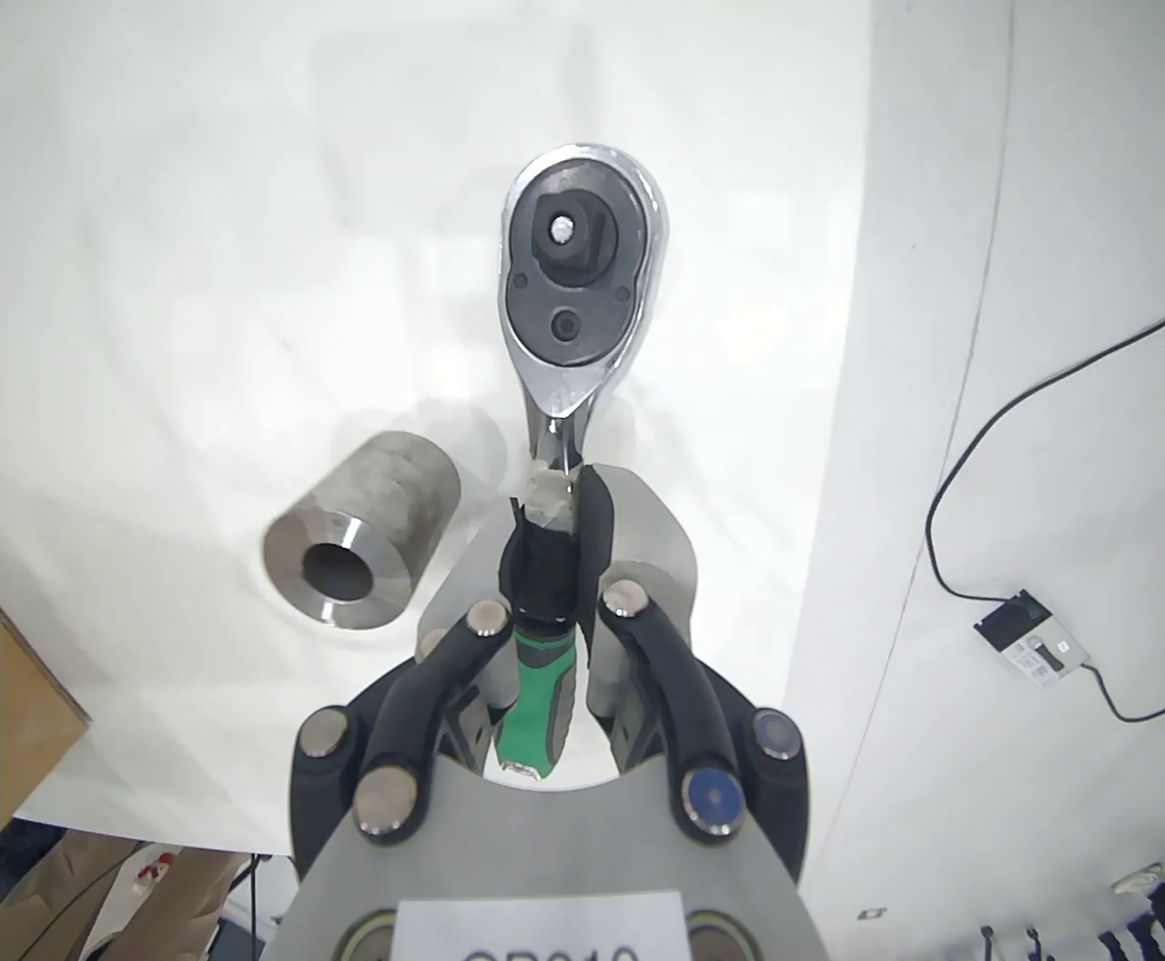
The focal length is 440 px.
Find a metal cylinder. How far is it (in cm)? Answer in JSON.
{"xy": [341, 541], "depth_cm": 10.2}
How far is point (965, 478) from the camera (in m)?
0.781
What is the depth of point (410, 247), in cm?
11.9
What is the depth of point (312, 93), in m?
0.102
